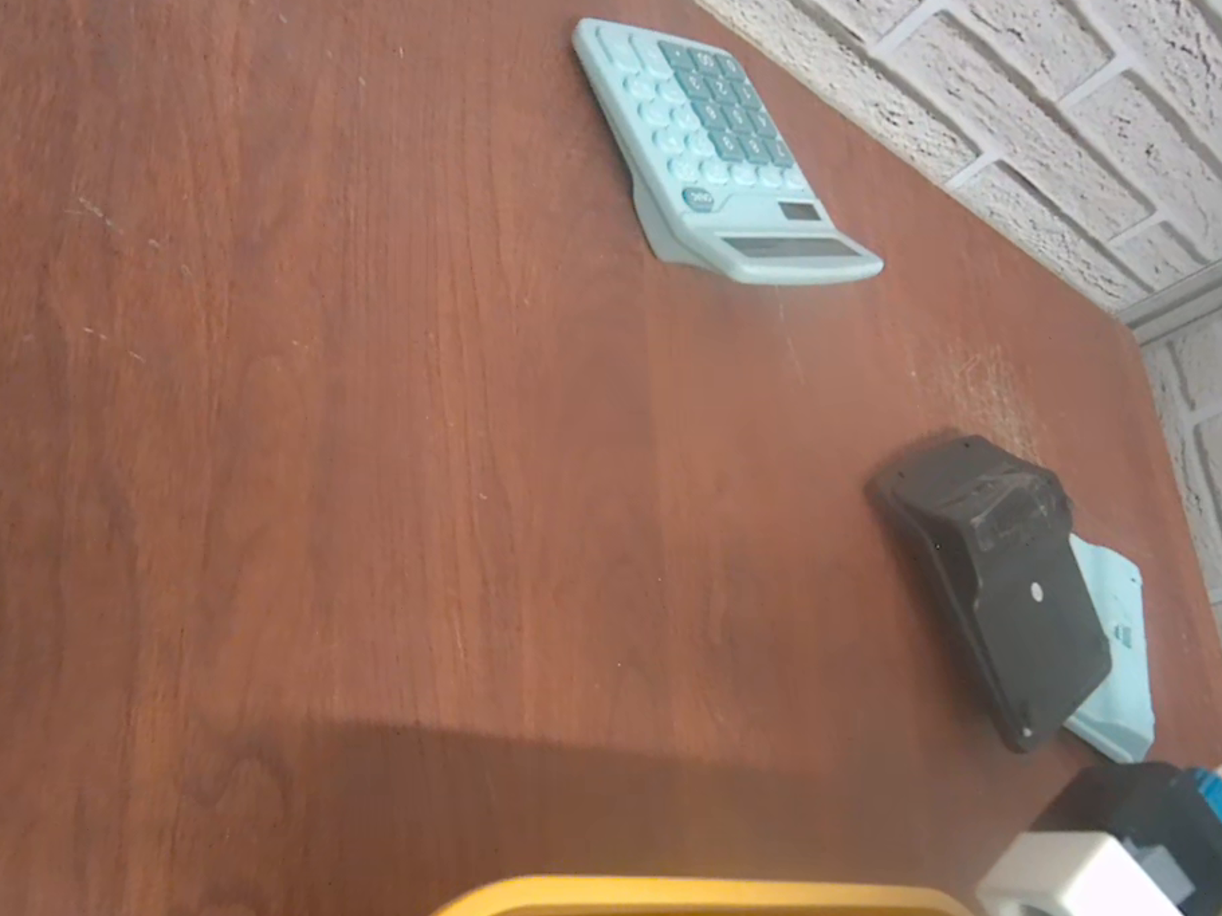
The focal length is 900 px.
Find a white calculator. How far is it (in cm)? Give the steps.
Pixel: (727, 205)
Opposite edges: (597, 20), (788, 284)
Size in pixels = sqrt((788 - 597)**2 + (284 - 20)**2) = 326 px
True size ~ 14.4 cm
Depth = focal length * true size / size in pixels = 900 * 14.4 / 326 = 39.8 cm
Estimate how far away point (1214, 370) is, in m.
0.782
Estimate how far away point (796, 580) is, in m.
0.400
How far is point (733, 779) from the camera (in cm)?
34.1
